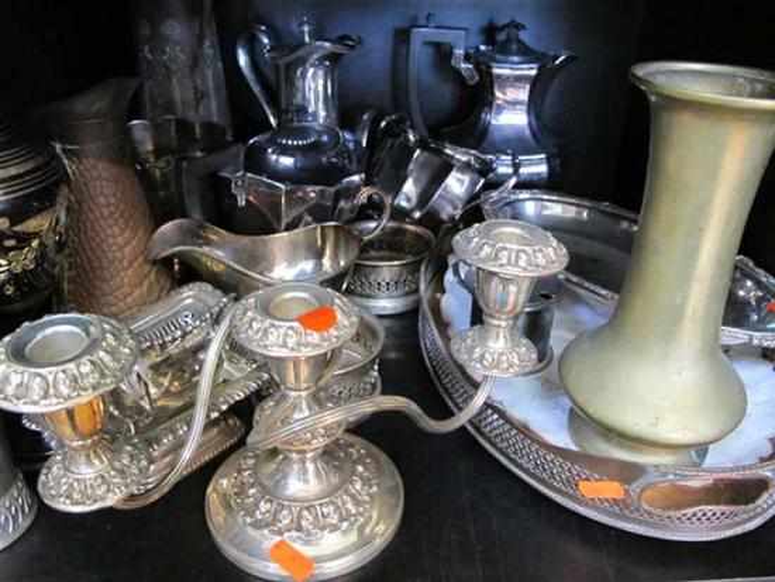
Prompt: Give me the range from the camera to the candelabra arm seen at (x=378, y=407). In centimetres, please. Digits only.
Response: 69

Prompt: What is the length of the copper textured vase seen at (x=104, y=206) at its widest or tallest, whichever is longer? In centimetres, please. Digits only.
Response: 17

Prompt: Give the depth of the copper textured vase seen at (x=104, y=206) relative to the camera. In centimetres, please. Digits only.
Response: 84

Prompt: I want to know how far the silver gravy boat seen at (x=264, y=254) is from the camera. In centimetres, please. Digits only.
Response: 94

